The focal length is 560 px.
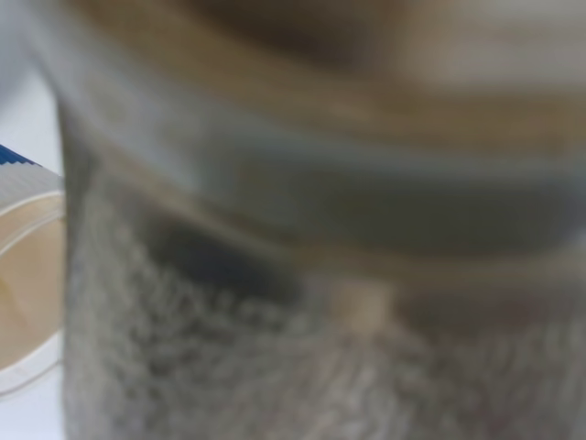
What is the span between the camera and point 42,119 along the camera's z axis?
20.0 cm

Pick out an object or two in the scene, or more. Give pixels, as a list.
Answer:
- bottle (320,230)
